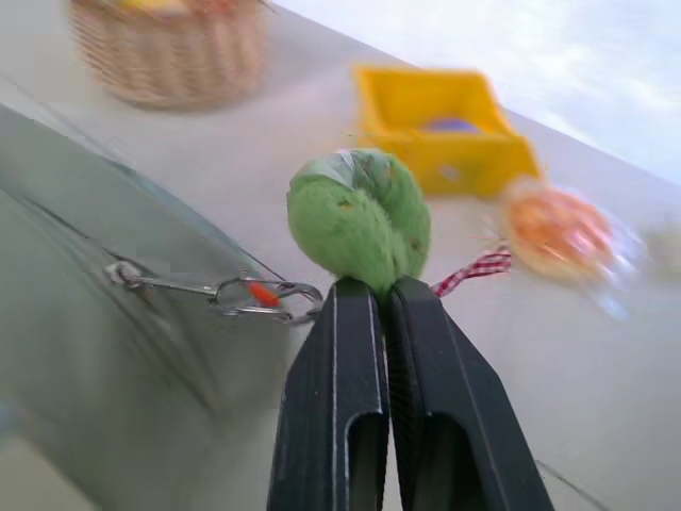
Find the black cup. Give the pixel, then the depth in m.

No black cup visible

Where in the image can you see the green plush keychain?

column 359, row 213

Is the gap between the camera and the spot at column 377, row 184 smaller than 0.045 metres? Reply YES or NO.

NO

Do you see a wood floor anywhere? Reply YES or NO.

NO

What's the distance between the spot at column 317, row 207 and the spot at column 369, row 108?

0.313 metres

